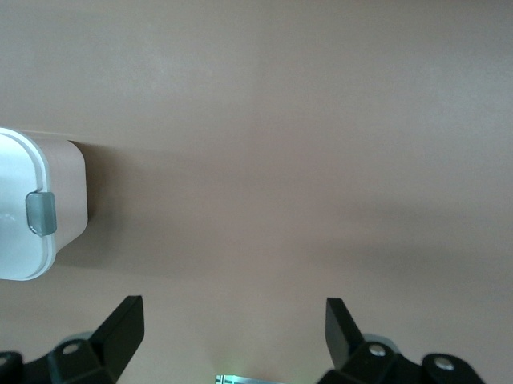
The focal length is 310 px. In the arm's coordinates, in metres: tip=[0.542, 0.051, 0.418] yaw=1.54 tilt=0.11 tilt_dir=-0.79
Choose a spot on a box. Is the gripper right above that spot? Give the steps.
Box: pixel (33, 232)
Where the gripper would land: (268, 180)
Error right in the picture ≈ -0.334 m
Error up in the picture ≈ -0.051 m
Picture right, in the arm's axes = (cos(yaw), sin(yaw)) = (cos(1.54), sin(1.54)) = (0.031, 1.000)
Picture up, in the arm's axes = (-sin(yaw), cos(yaw)) = (-1.000, 0.031)
Move = error right * picture right + error up * picture up = -0.334 * (0.031, 1.000) + (-0.051) * (-1.000, 0.031) = (0.041, -0.336) m
New position = tip + move = (0.542, 0.051) + (0.041, -0.336) = (0.583, -0.285) m
Distance to move = sqrt(0.041^2 + (-0.336)^2) = 0.338 m
Lined up (within 0.02 m)? 0.338 >= 0.02, so no
